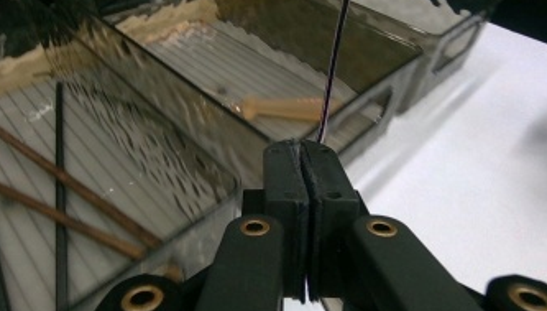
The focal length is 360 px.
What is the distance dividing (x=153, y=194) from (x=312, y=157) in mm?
165

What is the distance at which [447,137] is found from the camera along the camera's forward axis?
309mm

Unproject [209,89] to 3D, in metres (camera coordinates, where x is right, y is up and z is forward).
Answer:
(-0.058, 0.059, 0.317)

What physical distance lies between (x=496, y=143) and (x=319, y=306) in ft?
0.730

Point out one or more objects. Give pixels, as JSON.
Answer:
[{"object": "thin dark chopstick", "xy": [335, 50]}]

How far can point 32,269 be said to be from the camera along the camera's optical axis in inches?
7.51

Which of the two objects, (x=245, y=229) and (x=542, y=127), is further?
(x=542, y=127)

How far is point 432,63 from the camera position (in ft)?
0.965

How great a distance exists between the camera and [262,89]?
0.325 meters

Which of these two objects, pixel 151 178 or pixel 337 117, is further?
pixel 151 178

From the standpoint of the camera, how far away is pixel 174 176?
207mm

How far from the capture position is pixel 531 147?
0.312 m

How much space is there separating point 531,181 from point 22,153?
373 mm

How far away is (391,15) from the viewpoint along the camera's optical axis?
0.430 meters

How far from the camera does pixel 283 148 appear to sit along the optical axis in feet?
0.350

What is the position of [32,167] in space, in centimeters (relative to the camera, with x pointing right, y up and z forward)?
(-16.4, -0.8, 23.7)

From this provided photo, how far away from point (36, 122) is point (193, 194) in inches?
6.26

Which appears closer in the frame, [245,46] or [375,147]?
[375,147]
